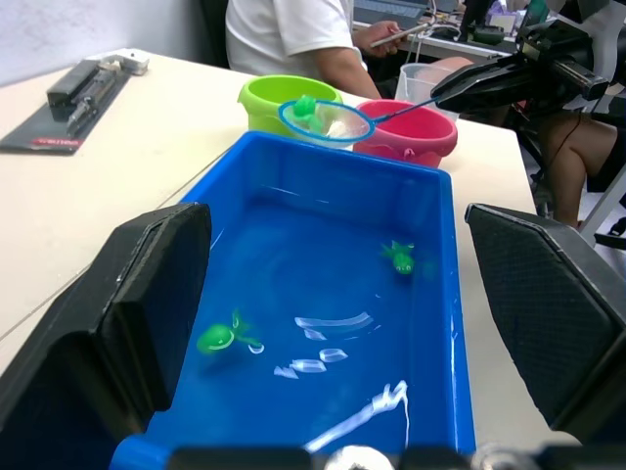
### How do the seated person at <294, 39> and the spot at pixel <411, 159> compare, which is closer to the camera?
The spot at pixel <411, 159>.

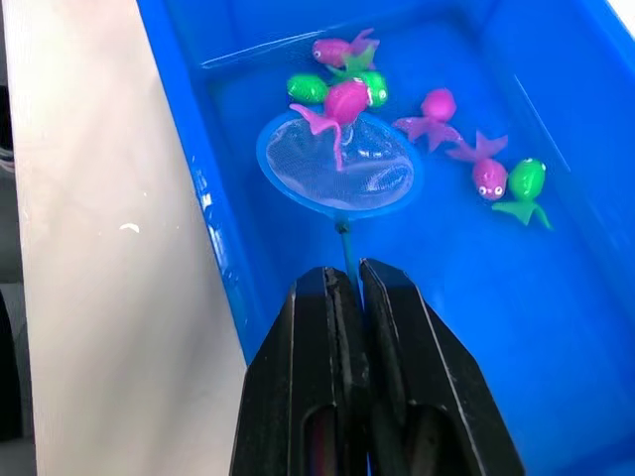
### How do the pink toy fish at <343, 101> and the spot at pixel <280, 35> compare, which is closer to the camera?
The pink toy fish at <343, 101>.

